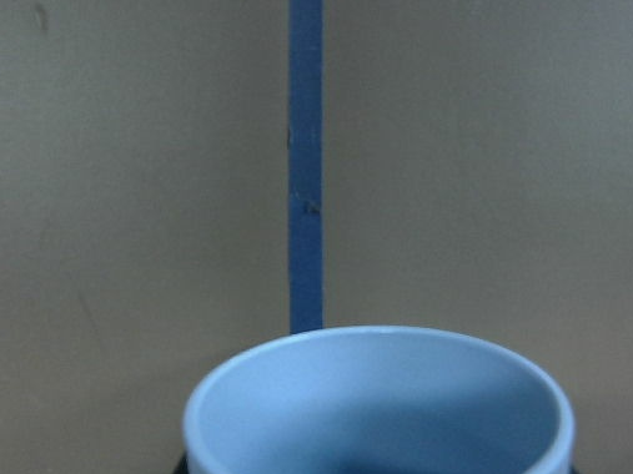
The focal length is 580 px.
For this image, determine the depth of point (x=74, y=464). Give it in mm. Roughly is fine. Leave out the unit. -> 162
Find the distance between point (x=48, y=10) and the camera. Give it in mm. Roughly is fine. Leave out the unit. -> 161
Pick the farther one: point (x=304, y=467) or point (x=312, y=313). -> point (x=312, y=313)
Please estimate how far point (x=466, y=231) lies from point (x=74, y=464). Give it in mm. Roughly is fine. Leave out the unit. -> 134
